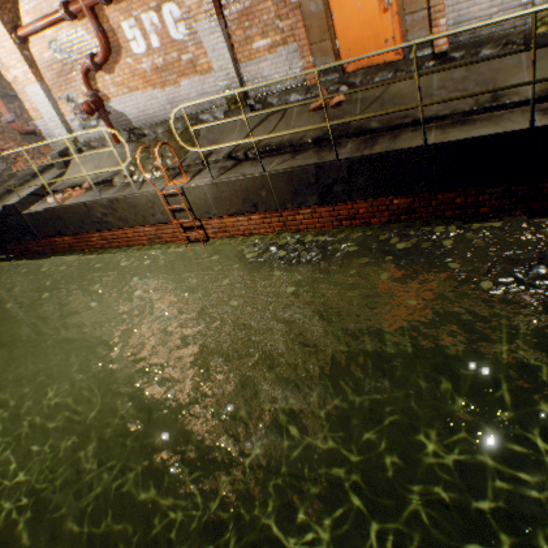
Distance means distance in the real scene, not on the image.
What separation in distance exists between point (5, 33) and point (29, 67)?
74cm

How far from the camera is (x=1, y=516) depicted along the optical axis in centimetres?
954

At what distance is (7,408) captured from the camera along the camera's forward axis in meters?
12.3

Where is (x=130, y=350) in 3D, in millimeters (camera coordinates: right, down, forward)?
(-3964, 2107, 11569)

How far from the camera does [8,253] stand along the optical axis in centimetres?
1121

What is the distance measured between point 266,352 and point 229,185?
4197 mm

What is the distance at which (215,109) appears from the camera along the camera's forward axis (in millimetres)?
8714

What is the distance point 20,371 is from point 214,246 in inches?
357

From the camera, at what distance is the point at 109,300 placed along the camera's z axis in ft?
35.0

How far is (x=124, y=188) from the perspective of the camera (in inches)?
336

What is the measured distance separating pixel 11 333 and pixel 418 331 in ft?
42.7

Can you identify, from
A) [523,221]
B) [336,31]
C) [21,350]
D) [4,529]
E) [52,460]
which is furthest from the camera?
[21,350]

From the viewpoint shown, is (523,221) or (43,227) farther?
(43,227)

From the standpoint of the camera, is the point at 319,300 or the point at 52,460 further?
the point at 52,460

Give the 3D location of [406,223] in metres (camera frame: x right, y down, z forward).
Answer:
(2.08, -0.80, 6.51)

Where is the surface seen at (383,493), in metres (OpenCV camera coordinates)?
(1.89, 3.80, 7.32)

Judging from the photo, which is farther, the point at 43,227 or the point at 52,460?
the point at 52,460

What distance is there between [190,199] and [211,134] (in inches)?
75.5

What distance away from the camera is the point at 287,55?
765 cm

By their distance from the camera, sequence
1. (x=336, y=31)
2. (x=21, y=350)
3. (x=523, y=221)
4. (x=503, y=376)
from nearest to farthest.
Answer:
(x=523, y=221), (x=336, y=31), (x=503, y=376), (x=21, y=350)

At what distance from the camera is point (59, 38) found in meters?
8.95

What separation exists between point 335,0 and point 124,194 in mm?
5145

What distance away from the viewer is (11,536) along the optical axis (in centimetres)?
894
